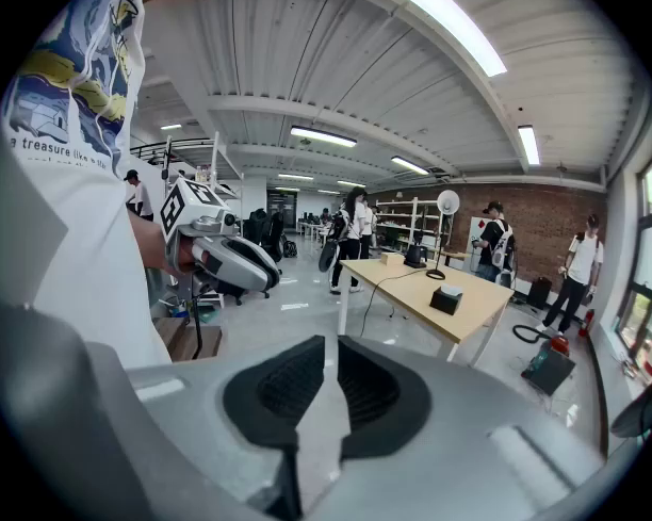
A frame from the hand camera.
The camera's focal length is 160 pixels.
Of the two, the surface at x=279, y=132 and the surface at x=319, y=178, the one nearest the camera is the surface at x=279, y=132.
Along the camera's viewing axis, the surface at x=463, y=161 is 2.7 m out.
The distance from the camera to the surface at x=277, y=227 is 2.7 m.
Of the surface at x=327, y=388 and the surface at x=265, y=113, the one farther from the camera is the surface at x=265, y=113.
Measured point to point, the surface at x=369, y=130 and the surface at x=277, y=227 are 2.4 m apart.
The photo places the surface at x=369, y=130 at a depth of 2.4 m.
